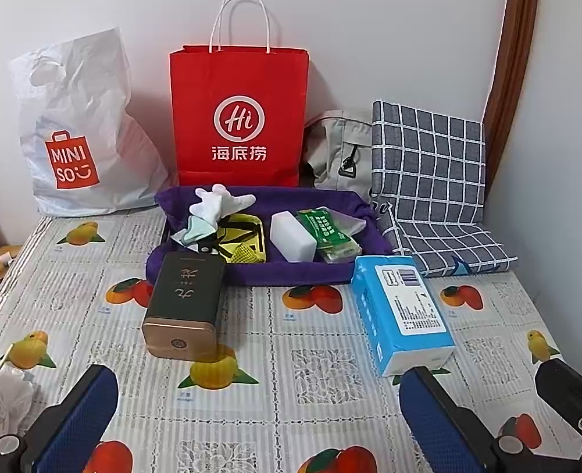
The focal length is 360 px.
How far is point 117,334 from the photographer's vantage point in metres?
0.394

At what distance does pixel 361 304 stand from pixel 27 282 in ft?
1.614

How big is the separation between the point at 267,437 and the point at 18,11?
85.4cm

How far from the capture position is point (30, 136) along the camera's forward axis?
46.3cm

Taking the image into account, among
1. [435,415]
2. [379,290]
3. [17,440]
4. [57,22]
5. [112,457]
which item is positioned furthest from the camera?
[57,22]

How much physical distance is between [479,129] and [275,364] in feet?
1.968

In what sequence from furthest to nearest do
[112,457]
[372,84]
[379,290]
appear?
1. [372,84]
2. [379,290]
3. [112,457]

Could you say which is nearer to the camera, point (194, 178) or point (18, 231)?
point (194, 178)

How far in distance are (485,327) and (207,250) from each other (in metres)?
0.434

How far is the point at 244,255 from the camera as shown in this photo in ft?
1.648

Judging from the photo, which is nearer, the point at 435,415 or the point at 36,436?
the point at 36,436

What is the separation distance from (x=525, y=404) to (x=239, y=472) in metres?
0.380

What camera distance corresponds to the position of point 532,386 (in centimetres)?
39.1

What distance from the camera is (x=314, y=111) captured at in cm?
71.9

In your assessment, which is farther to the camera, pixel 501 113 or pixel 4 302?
pixel 501 113

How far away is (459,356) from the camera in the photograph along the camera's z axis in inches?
16.90

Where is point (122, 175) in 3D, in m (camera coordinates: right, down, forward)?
(-0.272, -0.104, 0.533)

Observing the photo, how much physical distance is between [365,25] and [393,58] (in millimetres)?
95

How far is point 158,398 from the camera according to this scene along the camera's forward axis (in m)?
0.334

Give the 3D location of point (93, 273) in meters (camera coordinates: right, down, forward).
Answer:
(-0.292, 0.050, 0.471)

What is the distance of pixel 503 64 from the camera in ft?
2.183

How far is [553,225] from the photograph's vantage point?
2.020 ft

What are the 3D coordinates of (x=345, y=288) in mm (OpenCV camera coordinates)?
(79, 74, 510)
